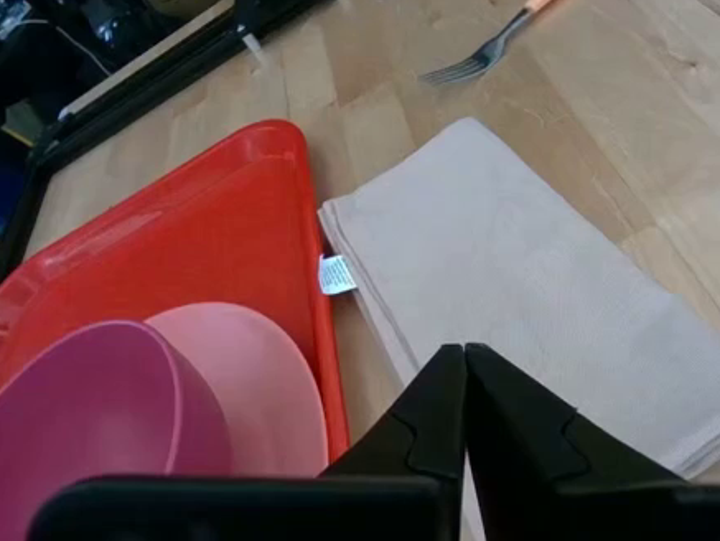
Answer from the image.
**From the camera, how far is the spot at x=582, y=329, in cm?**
about 22.4 cm

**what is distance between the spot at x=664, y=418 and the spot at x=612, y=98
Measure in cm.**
about 19.3 cm

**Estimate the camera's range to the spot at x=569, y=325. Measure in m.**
about 0.228 m

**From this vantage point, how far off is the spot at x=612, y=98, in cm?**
about 29.6 cm

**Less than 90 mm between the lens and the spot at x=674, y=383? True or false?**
false

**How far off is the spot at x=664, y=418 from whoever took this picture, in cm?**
about 18.2 cm

